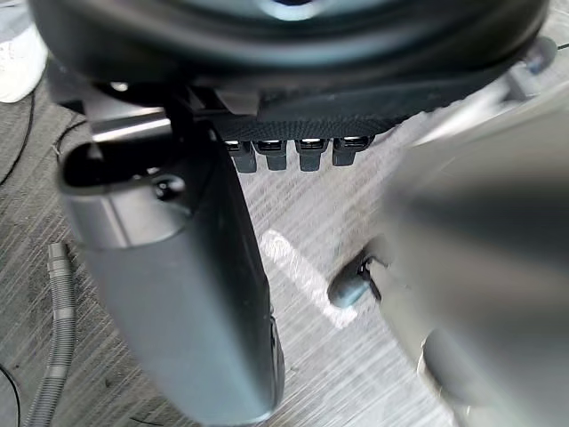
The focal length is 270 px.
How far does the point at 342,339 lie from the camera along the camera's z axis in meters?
0.636

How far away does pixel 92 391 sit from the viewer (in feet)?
2.360

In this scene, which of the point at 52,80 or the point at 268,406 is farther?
the point at 268,406

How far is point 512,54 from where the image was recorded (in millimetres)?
51

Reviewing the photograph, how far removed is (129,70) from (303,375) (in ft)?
2.439

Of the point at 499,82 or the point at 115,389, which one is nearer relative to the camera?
the point at 499,82

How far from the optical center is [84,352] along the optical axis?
703 millimetres

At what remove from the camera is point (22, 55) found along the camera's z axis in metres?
0.573

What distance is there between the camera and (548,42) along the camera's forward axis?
1.638ft

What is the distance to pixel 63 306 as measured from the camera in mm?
626

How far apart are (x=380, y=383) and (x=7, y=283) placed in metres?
0.982

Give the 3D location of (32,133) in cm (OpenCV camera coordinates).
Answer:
(-60.3, -19.4, 62.1)

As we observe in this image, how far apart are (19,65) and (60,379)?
697mm

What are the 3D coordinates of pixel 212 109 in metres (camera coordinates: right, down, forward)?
(-0.020, -0.028, 0.071)

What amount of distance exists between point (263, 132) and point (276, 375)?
8.3 cm

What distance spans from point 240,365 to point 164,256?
0.041 meters

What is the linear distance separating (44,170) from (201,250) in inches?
32.19

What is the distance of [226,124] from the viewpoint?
0.083 meters

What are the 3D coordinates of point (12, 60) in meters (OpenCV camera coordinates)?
(-0.618, -0.347, 0.575)

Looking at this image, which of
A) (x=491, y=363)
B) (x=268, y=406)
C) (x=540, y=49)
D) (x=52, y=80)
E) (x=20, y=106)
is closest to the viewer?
(x=52, y=80)

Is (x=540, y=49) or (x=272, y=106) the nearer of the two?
(x=272, y=106)

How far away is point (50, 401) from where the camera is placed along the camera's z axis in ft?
1.813

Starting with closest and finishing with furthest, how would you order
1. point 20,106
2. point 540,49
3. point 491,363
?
point 491,363
point 540,49
point 20,106
